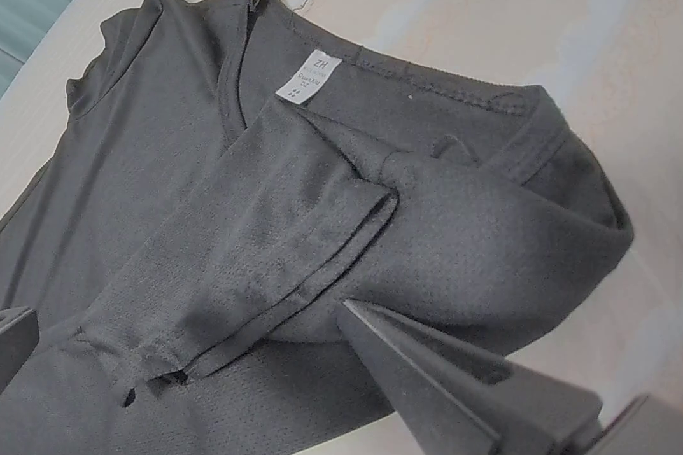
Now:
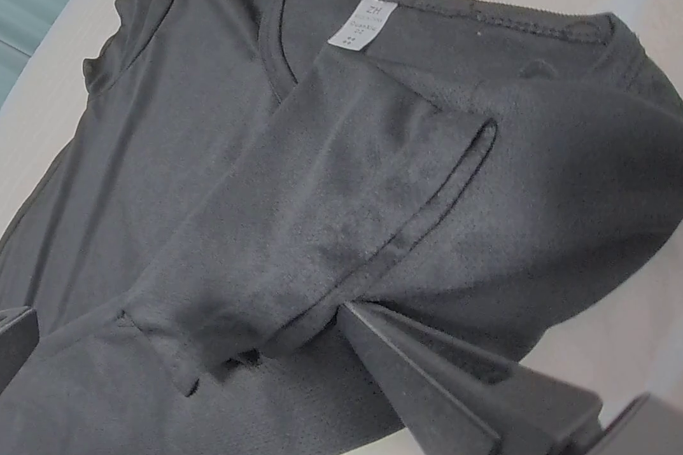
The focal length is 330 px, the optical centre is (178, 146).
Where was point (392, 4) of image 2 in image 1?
[337, 60]
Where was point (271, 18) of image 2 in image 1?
[232, 61]
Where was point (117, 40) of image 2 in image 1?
[100, 63]
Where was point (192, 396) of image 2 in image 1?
[129, 407]
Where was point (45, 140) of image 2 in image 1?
[29, 154]
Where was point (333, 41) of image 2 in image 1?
[280, 92]
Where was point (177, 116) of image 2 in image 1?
[143, 148]
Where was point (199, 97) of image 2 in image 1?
[163, 131]
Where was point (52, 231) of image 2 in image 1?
[28, 245]
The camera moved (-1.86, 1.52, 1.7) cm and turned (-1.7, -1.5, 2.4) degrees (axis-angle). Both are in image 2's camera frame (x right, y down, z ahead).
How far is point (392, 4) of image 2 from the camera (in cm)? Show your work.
Same point in image 1: (337, 60)
Lens distortion: too large to triangulate
Depth ≈ 12.7 cm
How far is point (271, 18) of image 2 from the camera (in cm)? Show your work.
Same point in image 1: (232, 61)
Lens distortion: too large to triangulate
Depth ≈ 18.4 cm
